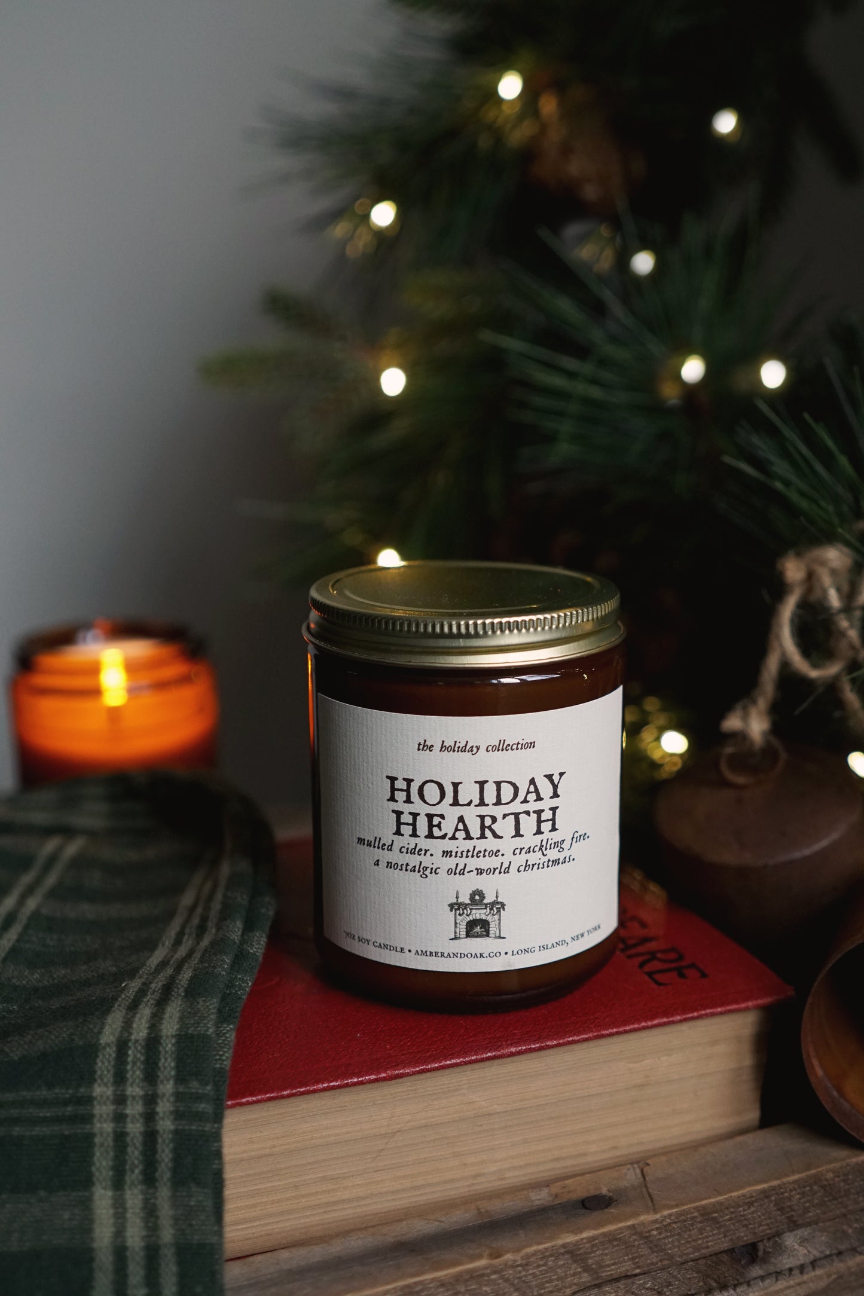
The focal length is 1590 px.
Are the camera and the lit candle in amber jar at [113, 701] separated by more than 95cm? True or false?
Answer: False.
camera to the amber glass candle jar at [464, 781] distance pls
Answer: 36.8cm.
Which is closer to where the photo was taken from, the spot at [104, 444] or the gold metal lid?
Answer: The gold metal lid.
If you stretched a string from the amber glass candle jar at [464, 781] straight to the red hardcover book at [478, 1077], how long would it be?
Answer: 7.0cm.
How far is the lit candle in amber jar at [113, 701] to the gold metal lid at [464, 613]?
Answer: 22.4cm.
Please report the distance between the lens and the red hardcover book.
Answer: 37.3cm.
